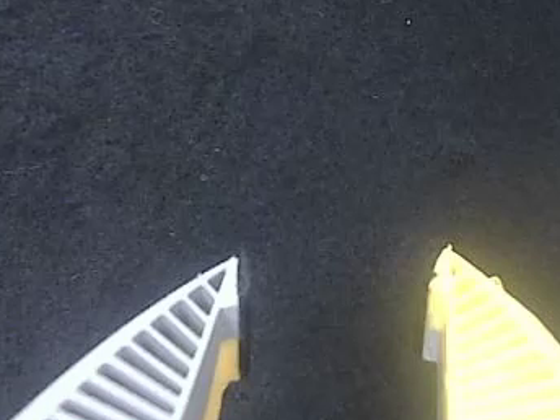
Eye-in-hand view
the surface at (90, 404) distance to camera: 96 mm
the surface at (492, 215) depth estimate: 213 mm
the surface at (315, 301) range from camera: 198 mm
the surface at (402, 236) depth from viewpoint: 207 mm
farther object (the surface at (529, 223) | the surface at (64, 326)): The surface at (529, 223)
distance camera to the surface at (64, 329): 186 mm
